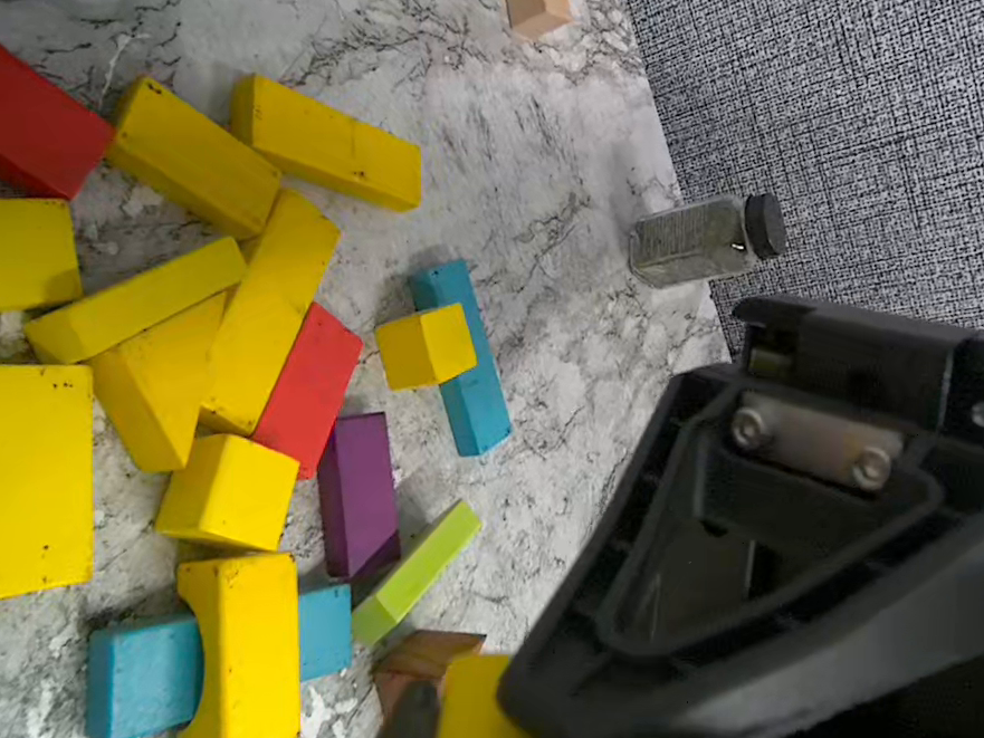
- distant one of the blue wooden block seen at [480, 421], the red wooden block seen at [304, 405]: the blue wooden block
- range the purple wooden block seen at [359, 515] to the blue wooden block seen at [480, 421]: 0.08m
